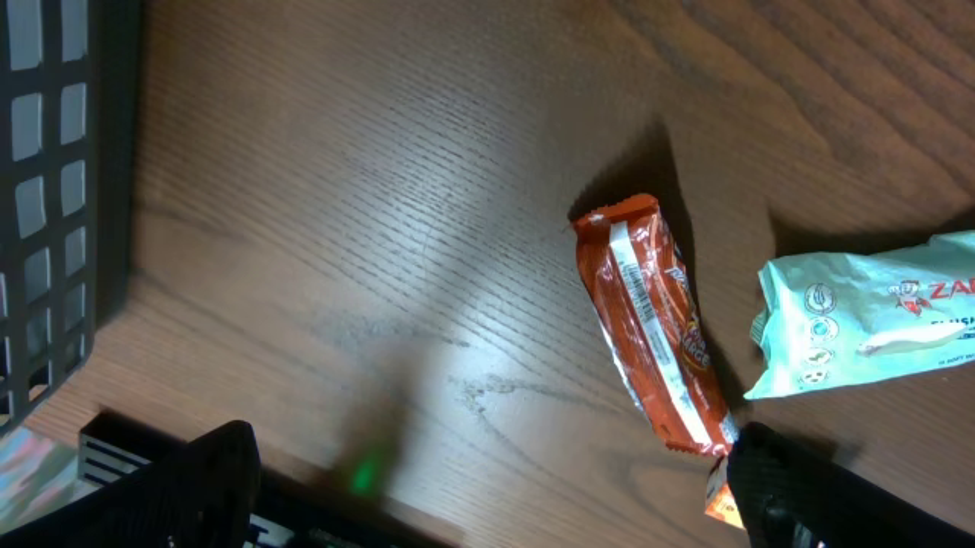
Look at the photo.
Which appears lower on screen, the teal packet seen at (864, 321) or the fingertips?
the fingertips

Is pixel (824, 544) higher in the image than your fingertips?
no

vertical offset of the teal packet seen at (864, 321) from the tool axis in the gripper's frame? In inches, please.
down 1.6

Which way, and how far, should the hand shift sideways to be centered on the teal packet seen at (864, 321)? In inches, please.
right 6.5

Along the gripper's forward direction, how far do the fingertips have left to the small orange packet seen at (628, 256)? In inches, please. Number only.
5.6

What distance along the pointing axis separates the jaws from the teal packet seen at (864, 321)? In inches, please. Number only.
4.5

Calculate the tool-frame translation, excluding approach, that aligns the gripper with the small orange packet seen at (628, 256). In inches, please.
right 2.6 and down 0.9

